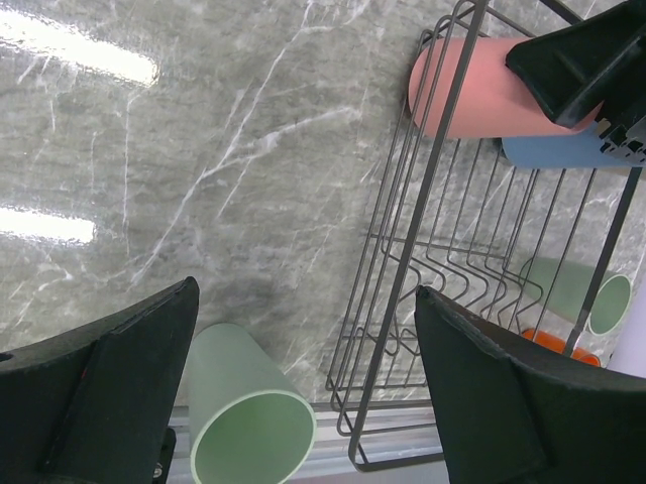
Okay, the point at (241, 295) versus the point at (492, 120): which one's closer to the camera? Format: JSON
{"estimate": "point at (492, 120)"}
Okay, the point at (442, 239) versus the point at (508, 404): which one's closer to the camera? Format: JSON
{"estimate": "point at (508, 404)"}
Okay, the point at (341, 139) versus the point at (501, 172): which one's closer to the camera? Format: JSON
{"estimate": "point at (341, 139)"}
